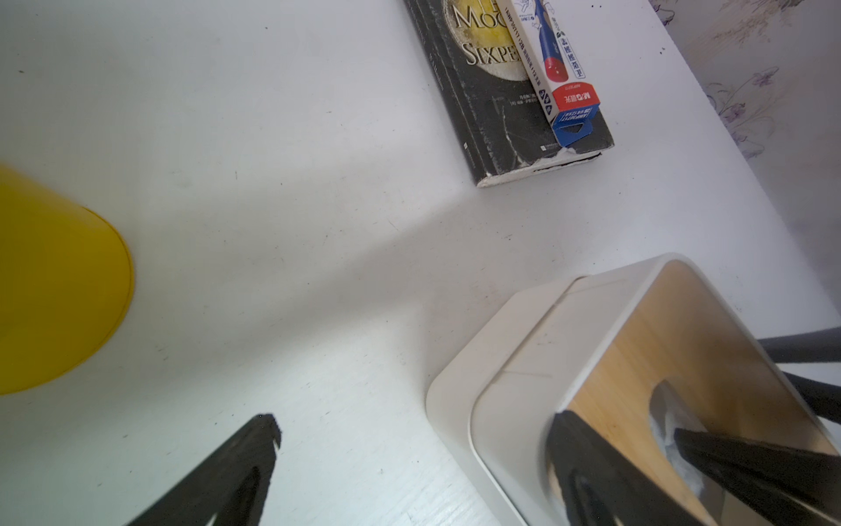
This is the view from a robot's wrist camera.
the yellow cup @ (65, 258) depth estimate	0.12 m
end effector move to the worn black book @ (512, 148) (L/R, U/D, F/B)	0.08 m right, 0.05 m up and 0.19 m forward
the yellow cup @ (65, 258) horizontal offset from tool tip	0.14 m left
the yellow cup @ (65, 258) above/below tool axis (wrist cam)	0.04 m up
